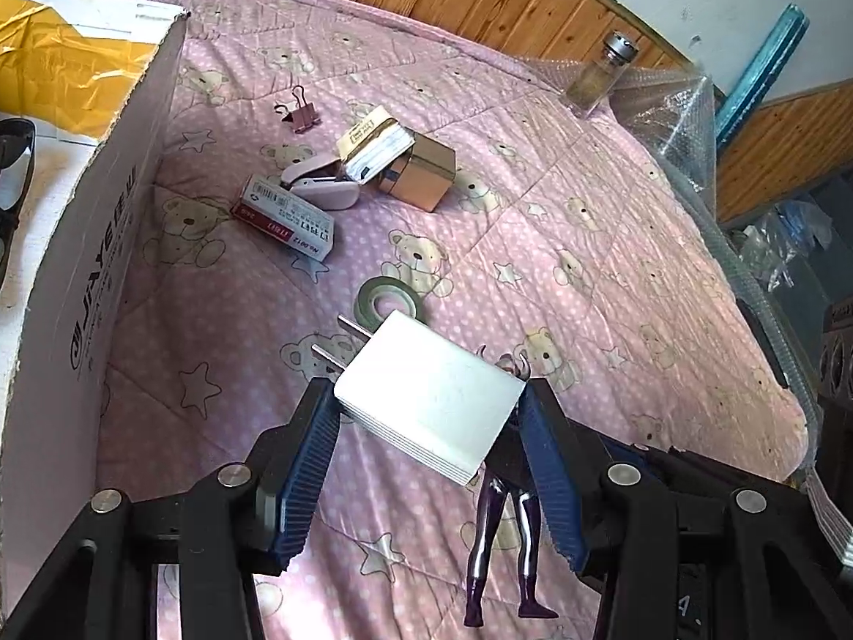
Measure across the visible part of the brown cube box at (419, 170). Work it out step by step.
Actual span: about 5.9 cm
Endpoints: (404, 202), (435, 141)
Apparent span = sqrt((435 - 404)^2 + (202 - 141)^2) = 68 px
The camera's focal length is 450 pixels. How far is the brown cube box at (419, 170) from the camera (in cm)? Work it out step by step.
Depth = focal length * actual span / apparent span = 450 * 5.9 / 68 = 39.0 cm
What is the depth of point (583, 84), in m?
0.79
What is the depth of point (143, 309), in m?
0.22
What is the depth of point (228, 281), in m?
0.25
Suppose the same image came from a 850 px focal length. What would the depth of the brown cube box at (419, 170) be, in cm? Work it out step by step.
Depth = focal length * actual span / apparent span = 850 * 5.9 / 68 = 73.8 cm
